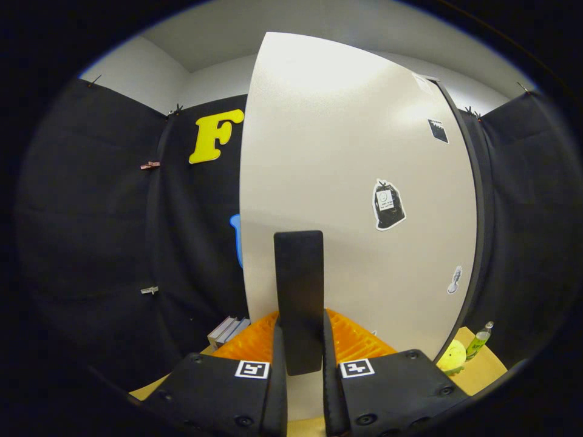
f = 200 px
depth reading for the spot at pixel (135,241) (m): 0.728
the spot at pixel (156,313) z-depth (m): 0.735
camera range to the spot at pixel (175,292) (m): 0.797
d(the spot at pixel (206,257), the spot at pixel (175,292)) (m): 0.295
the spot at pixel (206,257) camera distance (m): 0.802
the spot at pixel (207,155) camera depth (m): 0.844
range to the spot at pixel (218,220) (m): 0.814
